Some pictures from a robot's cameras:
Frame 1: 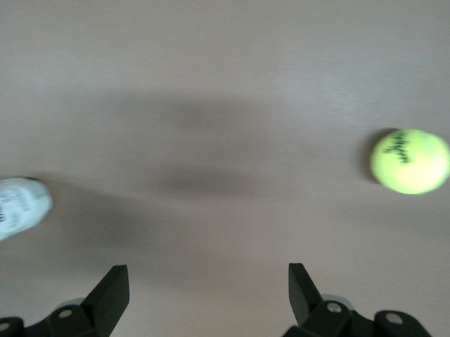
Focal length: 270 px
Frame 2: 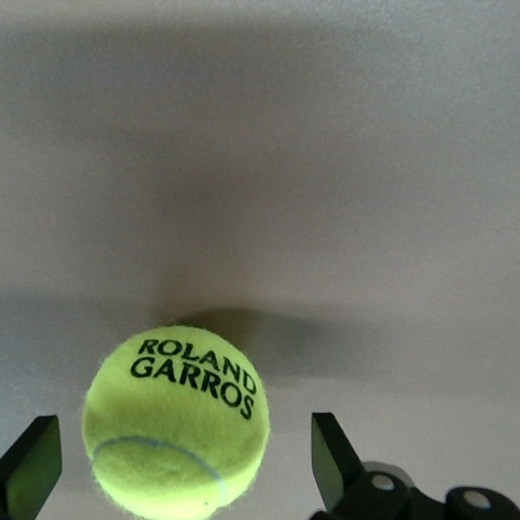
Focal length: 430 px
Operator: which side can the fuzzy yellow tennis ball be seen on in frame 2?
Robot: left
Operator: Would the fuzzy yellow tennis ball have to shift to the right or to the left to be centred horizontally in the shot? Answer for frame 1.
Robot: left
